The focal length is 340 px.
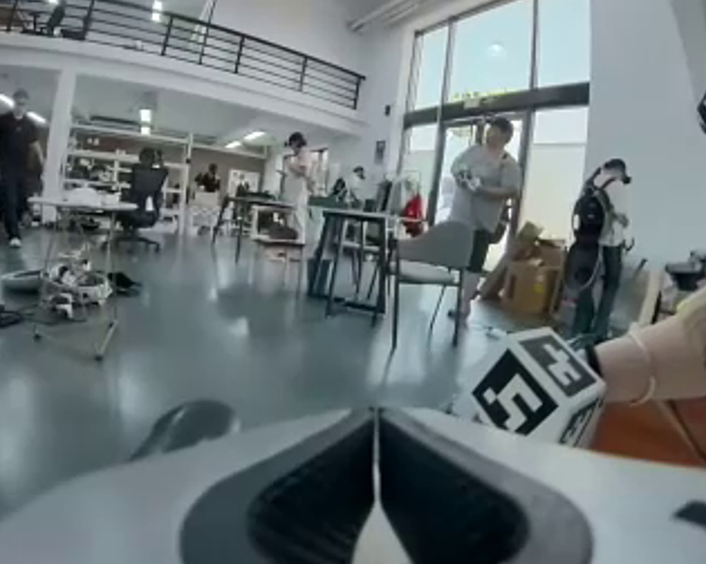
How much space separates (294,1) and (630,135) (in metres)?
5.74

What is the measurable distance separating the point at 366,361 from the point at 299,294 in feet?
3.90

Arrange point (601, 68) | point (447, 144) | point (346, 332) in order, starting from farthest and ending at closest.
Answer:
point (447, 144) → point (601, 68) → point (346, 332)

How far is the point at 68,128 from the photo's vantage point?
366.4 centimetres

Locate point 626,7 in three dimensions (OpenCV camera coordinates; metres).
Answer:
(2.868, -2.830, 2.211)

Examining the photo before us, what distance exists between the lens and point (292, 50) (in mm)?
5037

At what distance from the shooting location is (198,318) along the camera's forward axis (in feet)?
6.38

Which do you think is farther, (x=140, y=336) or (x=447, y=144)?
(x=447, y=144)

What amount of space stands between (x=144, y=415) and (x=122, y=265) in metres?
2.27

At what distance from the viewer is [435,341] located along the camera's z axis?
6.879 feet

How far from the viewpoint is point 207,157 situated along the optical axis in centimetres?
581.8

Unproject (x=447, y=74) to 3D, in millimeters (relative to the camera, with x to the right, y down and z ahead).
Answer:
(1483, -3295, 4647)

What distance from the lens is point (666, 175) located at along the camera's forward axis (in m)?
2.32

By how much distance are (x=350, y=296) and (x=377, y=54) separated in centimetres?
518.8

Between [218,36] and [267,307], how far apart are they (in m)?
5.02

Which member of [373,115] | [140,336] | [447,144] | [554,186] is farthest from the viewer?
[373,115]

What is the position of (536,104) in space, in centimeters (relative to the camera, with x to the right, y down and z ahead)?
(230.8, -221.4, 353.1)

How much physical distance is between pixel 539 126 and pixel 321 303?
348.5 cm

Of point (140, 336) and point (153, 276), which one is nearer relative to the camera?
point (140, 336)

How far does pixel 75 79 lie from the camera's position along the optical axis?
3.60 meters

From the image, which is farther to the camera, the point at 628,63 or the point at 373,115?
the point at 373,115

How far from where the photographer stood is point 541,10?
3235 mm

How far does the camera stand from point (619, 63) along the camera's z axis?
2448 millimetres
